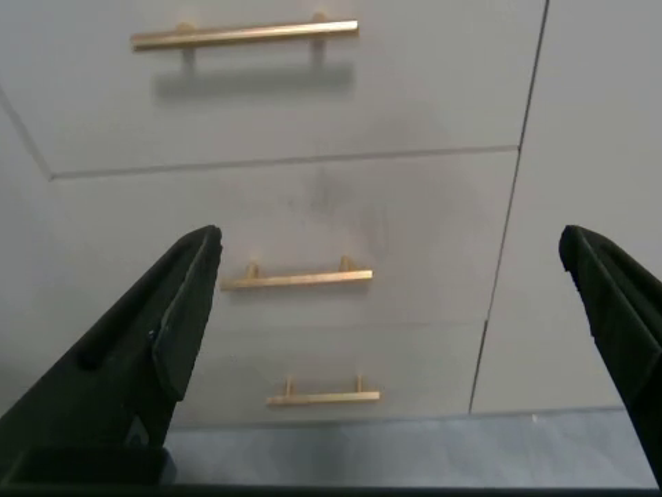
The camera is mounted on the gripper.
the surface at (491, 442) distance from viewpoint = 71.4 centimeters
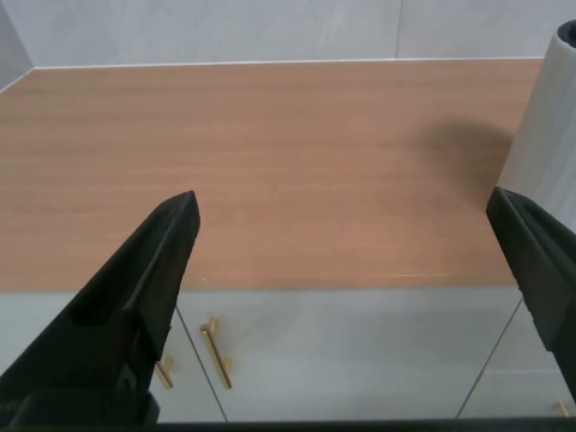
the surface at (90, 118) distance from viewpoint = 68.9 centimeters
